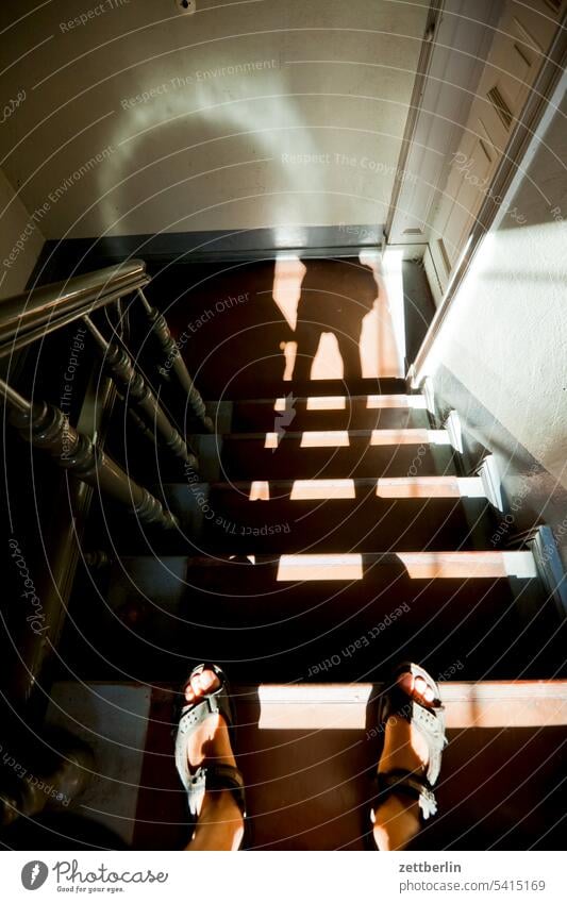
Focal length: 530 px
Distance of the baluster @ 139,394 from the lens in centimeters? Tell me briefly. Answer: Depth: 105.2 cm.
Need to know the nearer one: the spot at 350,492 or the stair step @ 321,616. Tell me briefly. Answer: I'd say the stair step @ 321,616.
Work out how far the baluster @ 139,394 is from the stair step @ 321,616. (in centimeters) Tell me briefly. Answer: 57.2 cm or so.
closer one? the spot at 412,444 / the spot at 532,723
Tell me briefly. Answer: The spot at 532,723.
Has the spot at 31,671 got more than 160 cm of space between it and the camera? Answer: no
